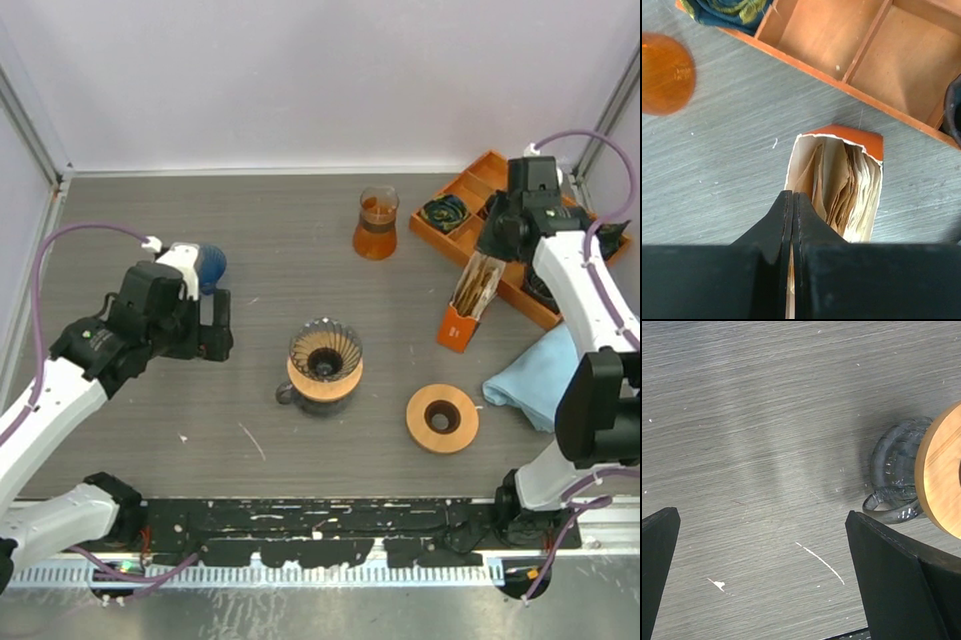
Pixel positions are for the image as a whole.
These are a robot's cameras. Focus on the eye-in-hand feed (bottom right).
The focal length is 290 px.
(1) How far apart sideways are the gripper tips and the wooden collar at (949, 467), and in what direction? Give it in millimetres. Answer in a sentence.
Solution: I need to move sideways to line up with the wooden collar at (949, 467), and the move is 143 mm to the right.
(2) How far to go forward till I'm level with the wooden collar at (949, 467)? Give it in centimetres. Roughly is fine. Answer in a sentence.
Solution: Looking down the gripper's axis, the fingertips are behind the wooden collar at (949, 467) by 7 cm.
